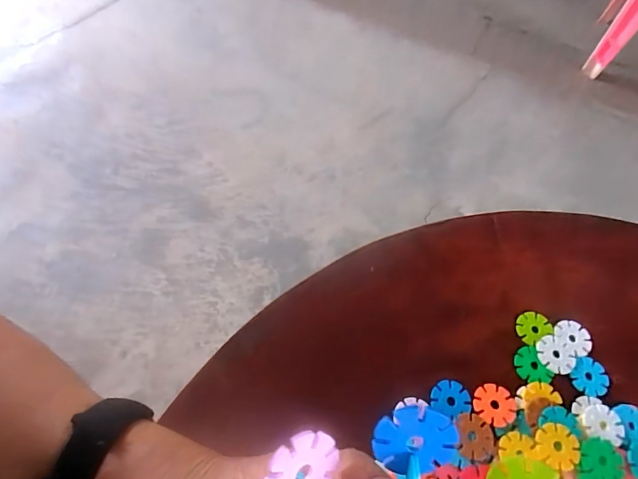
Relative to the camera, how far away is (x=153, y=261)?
0.953 meters

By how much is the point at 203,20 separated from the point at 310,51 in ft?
1.202

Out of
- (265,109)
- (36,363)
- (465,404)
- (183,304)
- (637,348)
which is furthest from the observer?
(265,109)

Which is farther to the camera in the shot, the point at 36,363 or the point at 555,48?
the point at 555,48

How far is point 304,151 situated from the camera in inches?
45.24

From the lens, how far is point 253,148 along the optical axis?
114.5cm

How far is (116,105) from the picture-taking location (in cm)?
117.1

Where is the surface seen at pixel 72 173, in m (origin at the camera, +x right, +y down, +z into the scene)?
(-0.591, -0.159, 1.040)

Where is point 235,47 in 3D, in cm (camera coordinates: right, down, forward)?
(-25.2, -58.2, 130.5)

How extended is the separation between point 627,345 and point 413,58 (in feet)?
3.764

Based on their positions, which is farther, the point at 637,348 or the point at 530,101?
the point at 530,101

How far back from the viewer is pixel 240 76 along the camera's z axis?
1249 millimetres

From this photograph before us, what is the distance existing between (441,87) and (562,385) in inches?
44.78

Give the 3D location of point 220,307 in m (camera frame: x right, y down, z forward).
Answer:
(-0.210, 0.146, 0.916)

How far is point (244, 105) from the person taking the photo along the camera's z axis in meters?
1.217

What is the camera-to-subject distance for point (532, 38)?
55.53 inches

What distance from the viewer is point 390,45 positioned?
131.6 centimetres

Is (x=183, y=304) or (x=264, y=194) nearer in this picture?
(x=183, y=304)

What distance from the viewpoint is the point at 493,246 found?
40.1 cm

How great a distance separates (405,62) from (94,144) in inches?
35.94

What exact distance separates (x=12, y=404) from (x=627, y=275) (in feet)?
1.601

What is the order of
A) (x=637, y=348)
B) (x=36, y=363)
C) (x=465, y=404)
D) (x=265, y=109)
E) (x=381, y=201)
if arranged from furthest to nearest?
1. (x=265, y=109)
2. (x=381, y=201)
3. (x=637, y=348)
4. (x=465, y=404)
5. (x=36, y=363)

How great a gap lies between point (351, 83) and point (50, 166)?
2.725 feet
